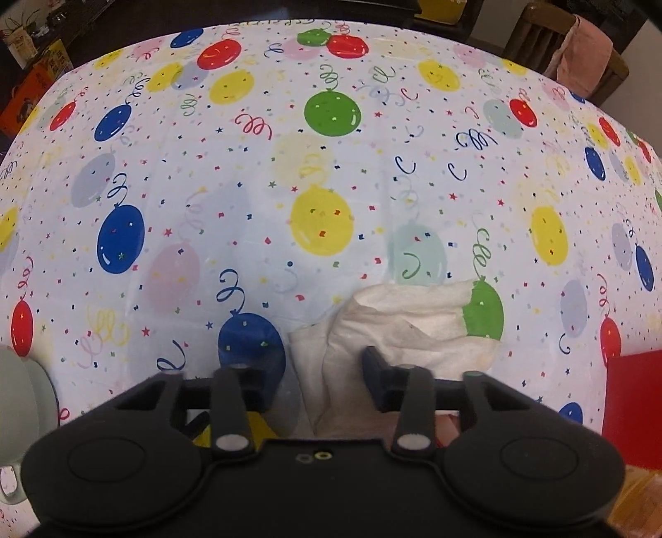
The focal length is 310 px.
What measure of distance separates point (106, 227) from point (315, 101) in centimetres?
18.1

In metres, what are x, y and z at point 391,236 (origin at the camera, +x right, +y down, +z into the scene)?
(0.039, -0.028, 0.183)

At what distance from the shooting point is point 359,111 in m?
0.206

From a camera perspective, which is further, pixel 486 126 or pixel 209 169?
pixel 486 126

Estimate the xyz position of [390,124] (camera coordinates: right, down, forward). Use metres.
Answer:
(0.047, -0.117, 0.205)

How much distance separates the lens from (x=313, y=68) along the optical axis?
0.218 metres

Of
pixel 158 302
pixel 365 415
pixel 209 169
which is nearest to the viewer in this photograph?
pixel 365 415

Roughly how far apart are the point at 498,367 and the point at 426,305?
66mm

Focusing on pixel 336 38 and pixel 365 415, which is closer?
pixel 365 415

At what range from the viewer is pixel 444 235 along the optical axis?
18.5 cm

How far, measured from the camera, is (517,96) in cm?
23.0

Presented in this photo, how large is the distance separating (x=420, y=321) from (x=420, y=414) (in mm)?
88

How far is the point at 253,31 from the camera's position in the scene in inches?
9.16

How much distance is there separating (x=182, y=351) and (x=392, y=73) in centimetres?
27.0

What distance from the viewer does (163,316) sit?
164 mm

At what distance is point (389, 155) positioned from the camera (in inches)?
7.77

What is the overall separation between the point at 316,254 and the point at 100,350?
0.500 ft

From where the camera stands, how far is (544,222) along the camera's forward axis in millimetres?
194

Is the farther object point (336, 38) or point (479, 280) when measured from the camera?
point (336, 38)

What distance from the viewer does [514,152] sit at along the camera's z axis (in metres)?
0.208

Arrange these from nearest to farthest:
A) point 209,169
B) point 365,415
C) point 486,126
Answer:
point 365,415, point 209,169, point 486,126

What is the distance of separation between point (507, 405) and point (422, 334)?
0.076 m

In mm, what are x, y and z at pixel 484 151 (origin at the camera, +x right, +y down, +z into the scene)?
(124, -103, 205)
